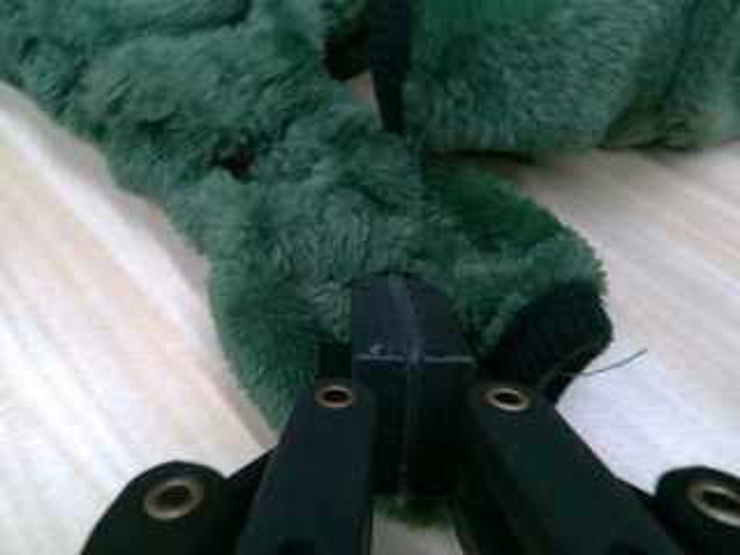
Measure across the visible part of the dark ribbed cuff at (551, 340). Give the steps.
True span ~ 1.3 cm
Edge pixels: (520, 311), (581, 368)
Span in the image = sqrt((581 - 520)**2 + (368 - 311)**2) = 83 px
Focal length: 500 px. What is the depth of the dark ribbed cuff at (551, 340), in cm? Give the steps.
Depth = focal length * true span / span in the image = 500 * 1.3 / 83 = 7.8 cm
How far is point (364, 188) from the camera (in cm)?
10.6
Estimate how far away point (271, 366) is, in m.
0.088
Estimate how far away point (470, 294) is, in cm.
9.3
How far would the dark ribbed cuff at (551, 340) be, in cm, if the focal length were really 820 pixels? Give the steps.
Depth = focal length * true span / span in the image = 820 * 1.3 / 83 = 12.8 cm
